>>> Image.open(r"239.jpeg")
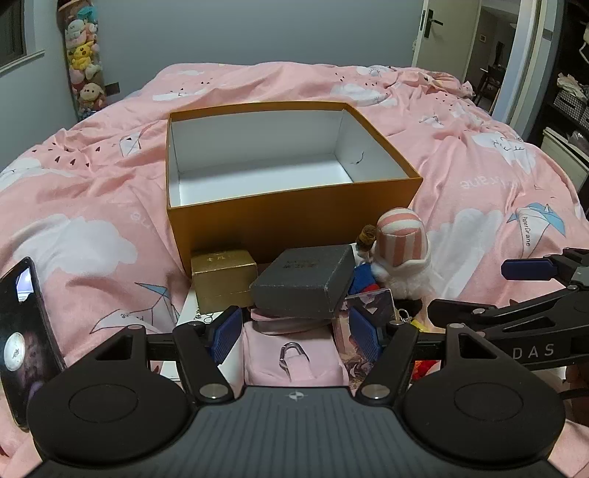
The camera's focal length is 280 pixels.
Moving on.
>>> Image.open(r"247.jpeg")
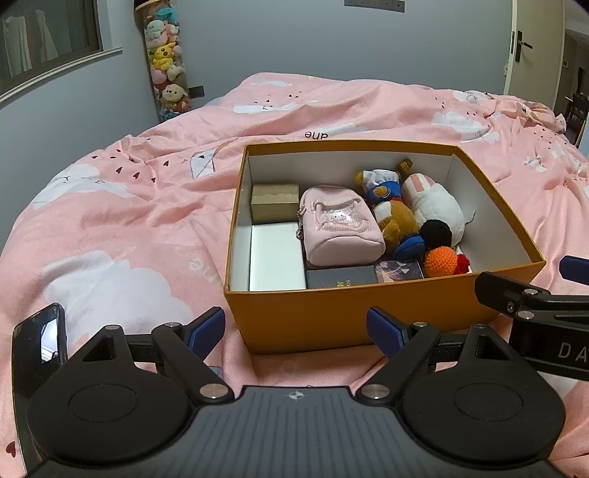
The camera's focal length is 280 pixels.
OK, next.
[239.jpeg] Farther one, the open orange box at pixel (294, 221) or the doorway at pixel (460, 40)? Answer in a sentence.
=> Of the open orange box at pixel (294, 221) and the doorway at pixel (460, 40), the camera is farther from the doorway.
